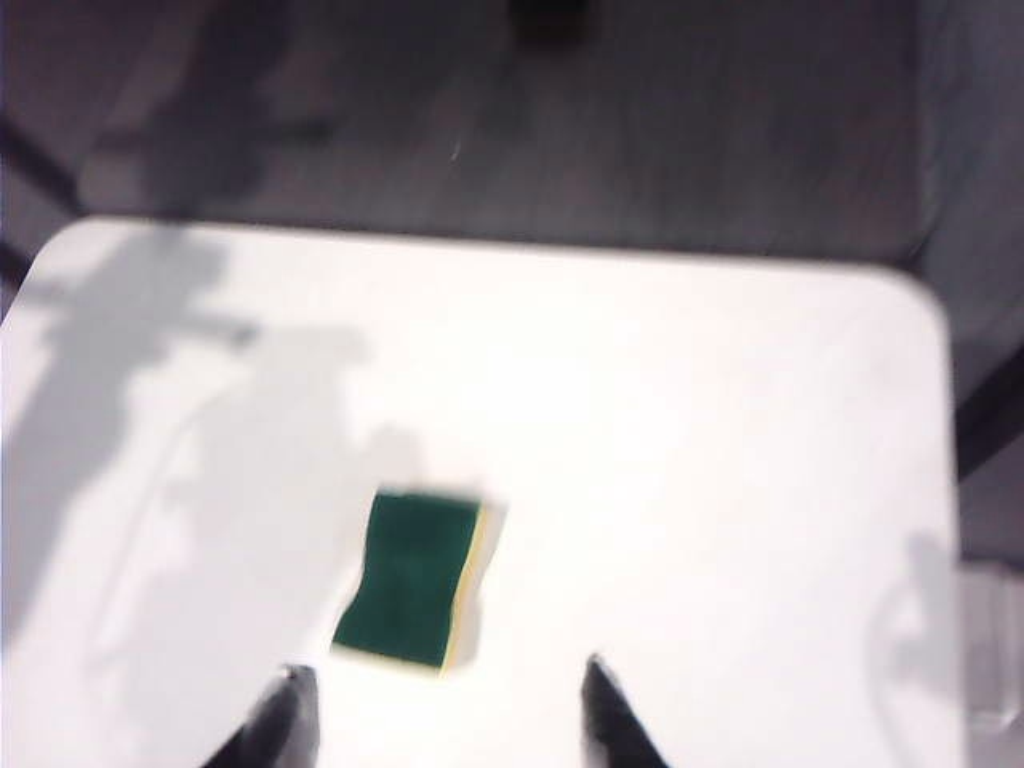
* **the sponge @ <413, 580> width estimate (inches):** 3
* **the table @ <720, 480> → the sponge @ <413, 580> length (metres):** 0.20
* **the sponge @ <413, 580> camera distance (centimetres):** 44
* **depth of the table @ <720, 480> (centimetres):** 46
